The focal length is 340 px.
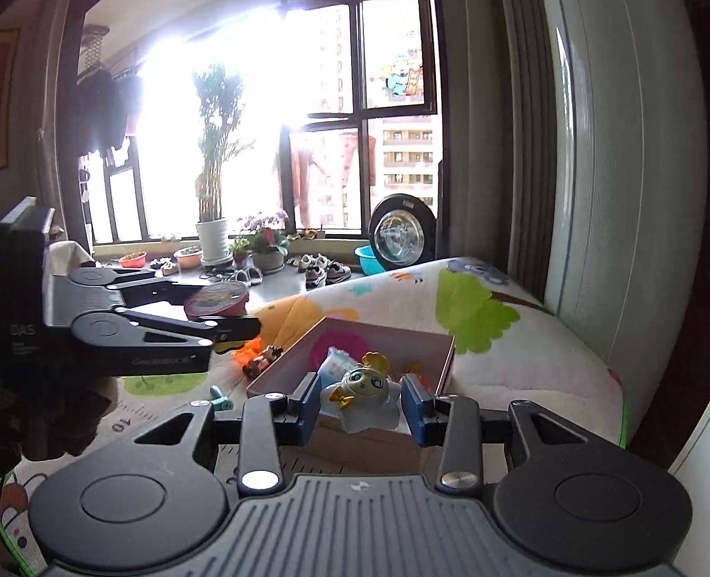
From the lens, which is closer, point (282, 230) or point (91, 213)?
point (282, 230)

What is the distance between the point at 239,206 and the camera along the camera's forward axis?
2.969 m

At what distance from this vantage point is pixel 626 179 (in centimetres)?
39.2

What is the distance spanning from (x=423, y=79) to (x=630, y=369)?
2.321 metres

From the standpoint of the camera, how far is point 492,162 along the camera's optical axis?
0.749m

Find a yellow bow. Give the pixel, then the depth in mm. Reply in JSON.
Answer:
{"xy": [340, 397], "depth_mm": 130}

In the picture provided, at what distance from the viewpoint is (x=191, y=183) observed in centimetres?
303.8

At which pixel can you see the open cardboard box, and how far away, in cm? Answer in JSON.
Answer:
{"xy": [448, 361], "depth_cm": 39.4}

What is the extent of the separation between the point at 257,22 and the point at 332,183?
69.25 inches

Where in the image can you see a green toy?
(218, 402)

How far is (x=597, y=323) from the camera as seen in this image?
49.4cm

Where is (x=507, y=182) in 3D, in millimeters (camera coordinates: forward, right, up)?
(744, 374, 265)

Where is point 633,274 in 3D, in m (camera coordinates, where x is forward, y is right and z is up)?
(0.423, 0.464, 0.029)

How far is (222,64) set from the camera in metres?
2.363

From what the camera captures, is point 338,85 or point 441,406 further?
point 338,85

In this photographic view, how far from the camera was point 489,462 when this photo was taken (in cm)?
29.5

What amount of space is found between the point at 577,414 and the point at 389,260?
1666 millimetres

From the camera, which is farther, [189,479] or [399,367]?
[399,367]

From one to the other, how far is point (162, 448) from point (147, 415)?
427 millimetres

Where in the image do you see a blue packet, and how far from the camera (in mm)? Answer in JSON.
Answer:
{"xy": [332, 361], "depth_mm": 410}

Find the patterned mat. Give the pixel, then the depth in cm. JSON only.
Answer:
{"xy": [515, 357], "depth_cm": 45.3}

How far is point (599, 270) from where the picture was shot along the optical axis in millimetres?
476
